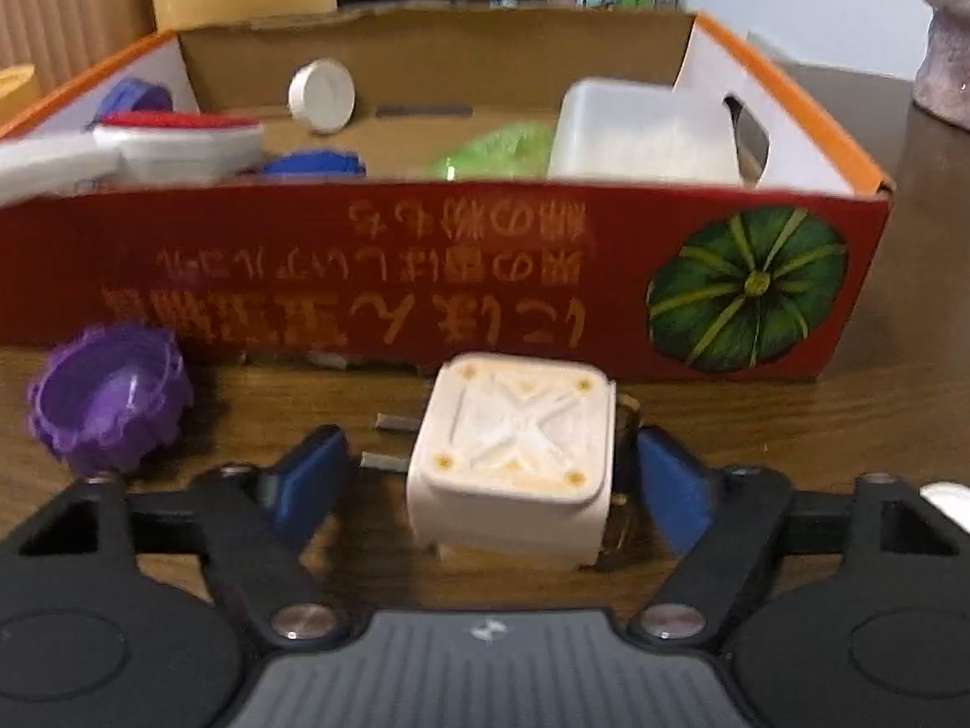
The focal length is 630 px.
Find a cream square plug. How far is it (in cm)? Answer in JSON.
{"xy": [514, 456], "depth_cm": 12.9}
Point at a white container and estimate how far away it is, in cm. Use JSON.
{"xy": [642, 141], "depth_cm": 20.2}
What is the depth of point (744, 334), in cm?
17.5
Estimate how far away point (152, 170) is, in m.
0.203
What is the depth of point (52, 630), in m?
0.045
